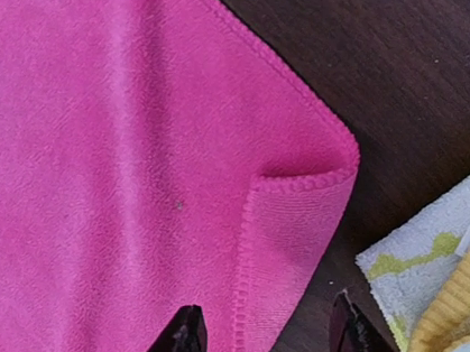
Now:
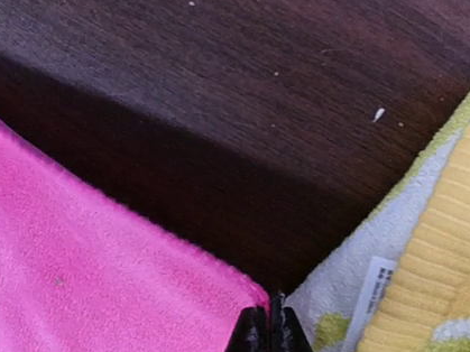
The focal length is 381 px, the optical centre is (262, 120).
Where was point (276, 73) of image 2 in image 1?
[436, 61]
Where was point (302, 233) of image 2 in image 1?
[422, 185]
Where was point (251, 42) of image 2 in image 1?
[425, 33]
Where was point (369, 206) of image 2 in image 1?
[469, 176]
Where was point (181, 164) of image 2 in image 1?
[352, 107]
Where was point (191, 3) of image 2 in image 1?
out of view
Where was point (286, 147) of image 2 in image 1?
[430, 115]
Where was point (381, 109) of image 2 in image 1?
out of view
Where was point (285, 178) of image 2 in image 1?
[423, 139]
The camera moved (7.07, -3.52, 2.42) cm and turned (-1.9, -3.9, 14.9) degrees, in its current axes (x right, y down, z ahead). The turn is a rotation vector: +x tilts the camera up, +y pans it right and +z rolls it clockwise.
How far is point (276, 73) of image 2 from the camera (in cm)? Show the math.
Match in image 1: (436, 61)
Lens distortion: too large to triangulate
Estimated depth ≈ 12.1 cm
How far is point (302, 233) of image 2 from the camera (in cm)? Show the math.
Match in image 1: (422, 185)
Lens distortion: too large to triangulate
Estimated depth ≈ 12.5 cm
